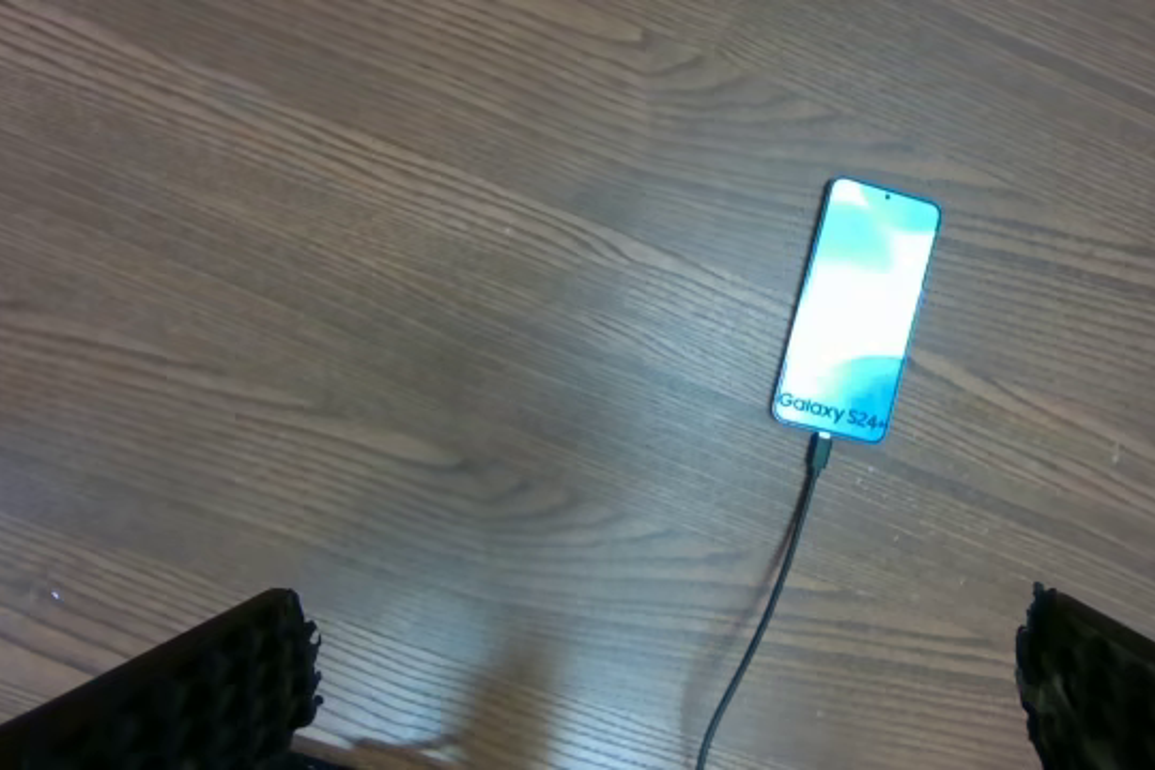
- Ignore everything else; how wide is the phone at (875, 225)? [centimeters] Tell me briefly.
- Close to 7 centimetres.
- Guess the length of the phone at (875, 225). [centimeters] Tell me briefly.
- About 15 centimetres.
